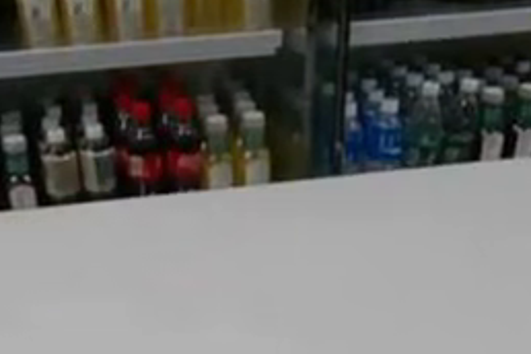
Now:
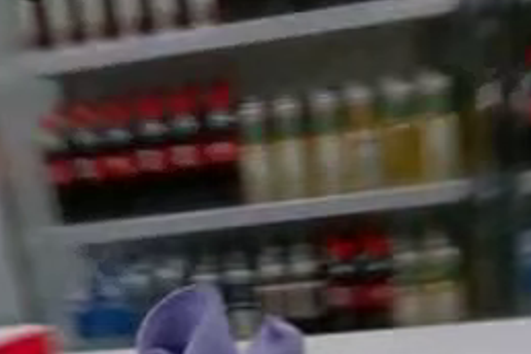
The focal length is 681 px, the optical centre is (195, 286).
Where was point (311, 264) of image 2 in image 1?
[106, 128]
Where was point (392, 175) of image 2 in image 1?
[198, 20]
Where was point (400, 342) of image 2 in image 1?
[264, 205]
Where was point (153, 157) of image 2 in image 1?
out of view
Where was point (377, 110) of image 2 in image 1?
out of view
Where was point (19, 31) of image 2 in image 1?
out of view
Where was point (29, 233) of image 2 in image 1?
out of view
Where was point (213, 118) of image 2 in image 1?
out of view
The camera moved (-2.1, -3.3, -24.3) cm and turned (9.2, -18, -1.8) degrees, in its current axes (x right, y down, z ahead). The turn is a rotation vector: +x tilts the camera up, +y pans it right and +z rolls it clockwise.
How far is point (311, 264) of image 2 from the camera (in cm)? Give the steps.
Same point in image 1: (106, 128)
Lens distortion: small
Without the rotation = (106, 128) rotated by (-9.2, 18, 1.8) degrees = (325, 241)
Parallax in y = 241 − 264 = -23 px
Pixels from centre = 241 − 286 = -45 px
Depth = (focal length × move down − pixels from centre × move ahead) ÷ parallax = (681 × (-3.3) − (-45) × (-24.3)) ÷ (-23) = (-2247.3 − 1093.5) ÷ (-23) = -3340.8 ÷ (-23) = 145.3 cm
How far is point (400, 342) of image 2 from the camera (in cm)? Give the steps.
Same point in image 1: (264, 205)
Lens distortion: small
Without the rotation = (264, 205) rotated by (-9.2, 18, 1.8) degrees = (495, 319)
Parallax in x = 495 − 400 = 95 px
Pixels from centre = 495 − 195 = 300 px
Depth = (focal length × move right − pixels from centre × move ahead) ÷ parallax = (681 × (-2.1) − 300 × (-24.3)) ÷ 95 = (-1430.1 − (-7290)) ÷ 95 = 5859.9 ÷ 95 = 61.7 cm
